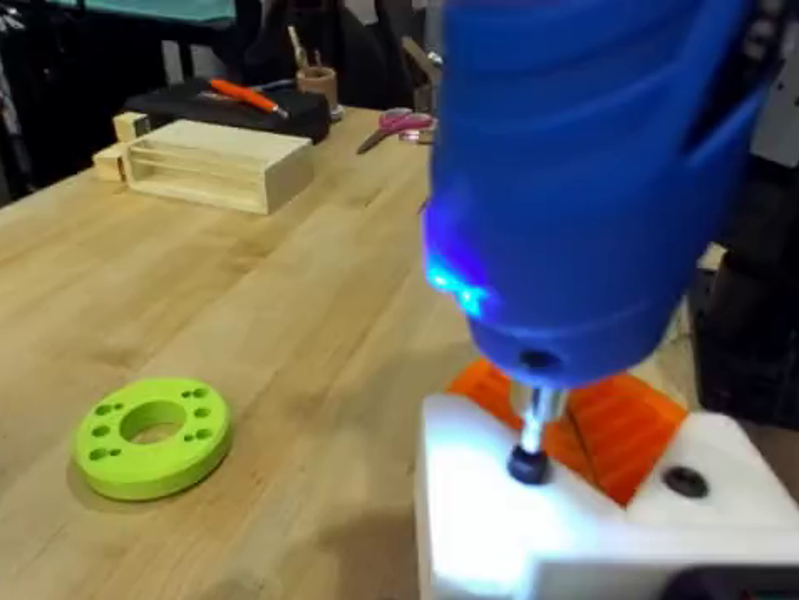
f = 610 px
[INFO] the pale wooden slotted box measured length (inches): 8.3
